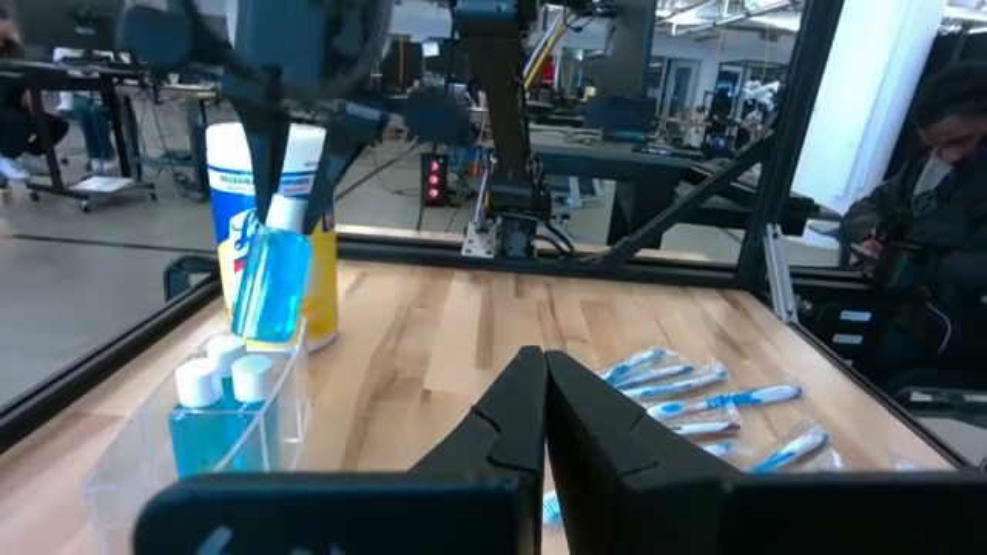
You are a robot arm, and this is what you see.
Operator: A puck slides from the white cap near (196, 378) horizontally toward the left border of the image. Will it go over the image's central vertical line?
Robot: no
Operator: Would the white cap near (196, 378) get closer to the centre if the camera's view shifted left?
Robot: yes
